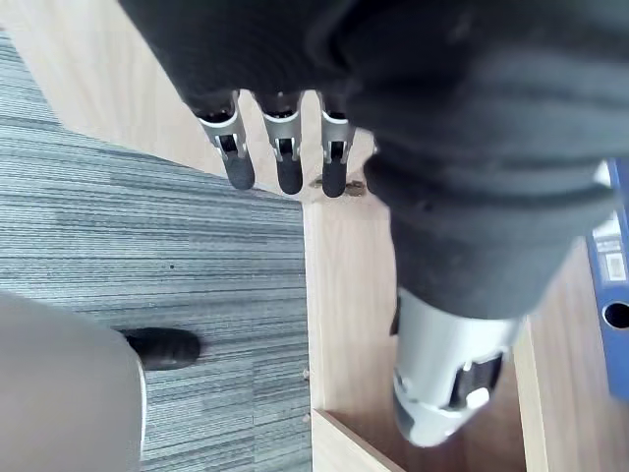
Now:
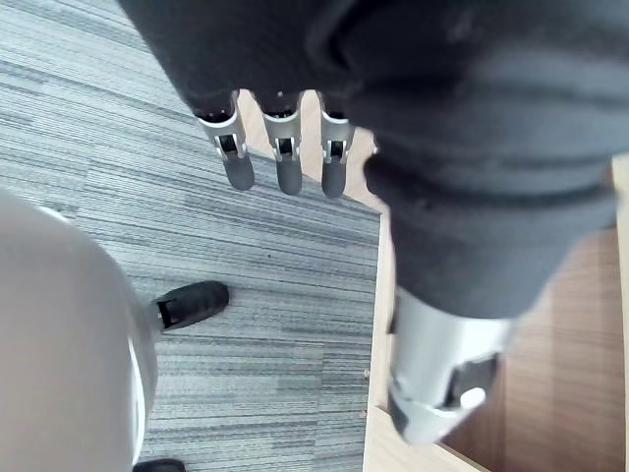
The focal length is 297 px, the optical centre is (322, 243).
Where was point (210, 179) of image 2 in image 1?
[85, 190]
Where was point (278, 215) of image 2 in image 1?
[178, 219]
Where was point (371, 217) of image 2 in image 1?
[290, 206]
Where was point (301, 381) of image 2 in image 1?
[229, 396]
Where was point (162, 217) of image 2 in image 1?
[31, 243]
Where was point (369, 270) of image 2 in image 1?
[296, 264]
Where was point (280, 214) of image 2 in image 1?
[180, 218]
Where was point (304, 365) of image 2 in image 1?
[231, 379]
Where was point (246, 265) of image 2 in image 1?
[144, 281]
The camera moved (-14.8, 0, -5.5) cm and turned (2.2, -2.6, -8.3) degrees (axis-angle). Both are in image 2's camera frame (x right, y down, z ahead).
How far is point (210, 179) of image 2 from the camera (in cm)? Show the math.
In image 1: (85, 190)
Lens distortion: small
Corrected for the turn = (85, 190) rotated by (-2.2, 2.6, 8.3) degrees = (117, 172)
Parallax in x = 117 - 210 = -93 px
Pixels from centre = 117 - 322 = -205 px
Depth = (focal length × move right - pixels from centre × move ahead) / parallax = (297 × (-14.8) - (-205) × (-5.5)) / (-93) = (-4395.6 - 1127.5) / (-93) = -5523.1 / (-93) = 59.4 cm
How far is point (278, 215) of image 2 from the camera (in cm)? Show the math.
In image 1: (178, 219)
Lens distortion: small
Corrected for the turn = (178, 219) rotated by (-2.2, 2.6, 8.3) degrees = (199, 212)
Parallax in x = 199 - 278 = -79 px
Pixels from centre = 199 - 322 = -123 px
Depth = (focal length × move right - pixels from centre × move ahead) / parallax = (297 × (-14.8) - (-123) × (-5.5)) / (-79) = (-4395.6 - 676.5) / (-79) = -5072.1 / (-79) = 64.2 cm
